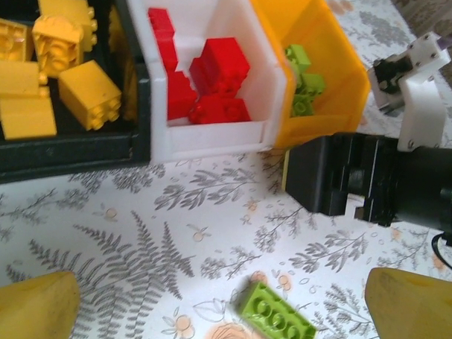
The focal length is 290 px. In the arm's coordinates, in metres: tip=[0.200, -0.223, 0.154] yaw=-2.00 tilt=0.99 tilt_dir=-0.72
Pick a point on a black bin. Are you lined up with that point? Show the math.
Black bin: at (57, 154)
Spot straight below the gripper: (144, 307)
Gap right in the picture ≈ -0.074 m
Gap up in the picture ≈ 0.089 m
Picture right, in the arm's axes = (cos(yaw), sin(yaw)) = (cos(-2.00), sin(-2.00)) = (-0.416, -0.909)
Picture up, in the arm's axes = (-sin(yaw), cos(yaw)) = (0.909, -0.416)
Move = gap right × picture right + gap up × picture up = -0.074 × (-0.416, -0.909) + 0.089 × (0.909, -0.416) = (0.112, 0.030) m
Target = tip + move = (0.200, -0.223) + (0.112, 0.030) = (0.312, -0.193) m
Length of the move = √(0.112² + 0.030²) = 0.116 m
Lined up (within 0.02 m)? 0.116 ≥ 0.02, so no
